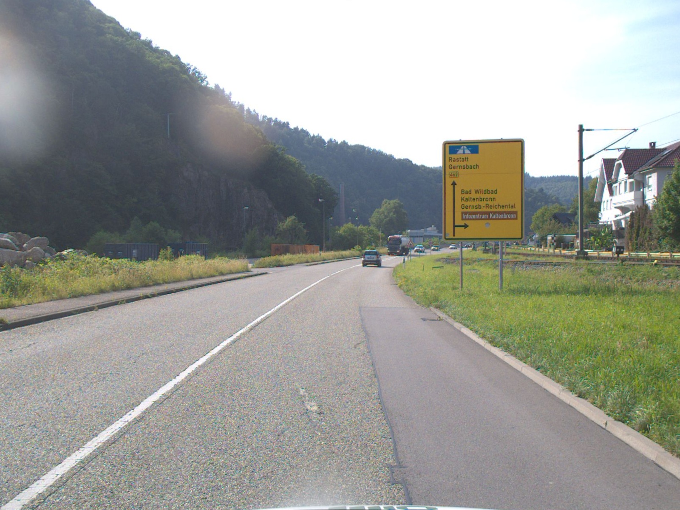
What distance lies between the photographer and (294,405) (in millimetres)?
7056

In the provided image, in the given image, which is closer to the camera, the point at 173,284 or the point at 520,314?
the point at 520,314

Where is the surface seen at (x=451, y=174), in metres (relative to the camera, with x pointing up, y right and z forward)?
(2.42, 3.50, 21.58)

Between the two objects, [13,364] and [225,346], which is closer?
[13,364]

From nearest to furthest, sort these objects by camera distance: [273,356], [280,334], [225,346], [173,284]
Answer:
[273,356]
[225,346]
[280,334]
[173,284]

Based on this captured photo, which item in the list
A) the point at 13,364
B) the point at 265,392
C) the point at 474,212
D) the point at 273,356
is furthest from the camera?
the point at 474,212

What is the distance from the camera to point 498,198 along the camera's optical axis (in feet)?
70.0

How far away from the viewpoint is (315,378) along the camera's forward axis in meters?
8.58

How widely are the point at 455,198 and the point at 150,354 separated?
526 inches

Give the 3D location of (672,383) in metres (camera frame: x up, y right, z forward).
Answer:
(-1.14, 3.10, 6.36)

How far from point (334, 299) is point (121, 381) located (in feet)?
49.9

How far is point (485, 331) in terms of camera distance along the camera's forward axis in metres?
12.6

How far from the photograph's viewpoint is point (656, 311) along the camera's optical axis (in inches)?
484

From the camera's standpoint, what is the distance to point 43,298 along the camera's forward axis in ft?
59.2

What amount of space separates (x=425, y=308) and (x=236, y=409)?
1340cm

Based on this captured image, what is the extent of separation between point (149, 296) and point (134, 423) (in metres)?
15.4

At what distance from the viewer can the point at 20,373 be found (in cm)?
847

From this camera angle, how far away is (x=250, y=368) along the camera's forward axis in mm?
9159

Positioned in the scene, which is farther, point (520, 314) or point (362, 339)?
point (520, 314)

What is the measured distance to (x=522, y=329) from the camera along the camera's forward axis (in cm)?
1113

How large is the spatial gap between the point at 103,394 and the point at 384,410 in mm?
3040

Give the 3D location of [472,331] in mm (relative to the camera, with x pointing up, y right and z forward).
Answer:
(-1430, 2600, 13415)

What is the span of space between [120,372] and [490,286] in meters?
16.9
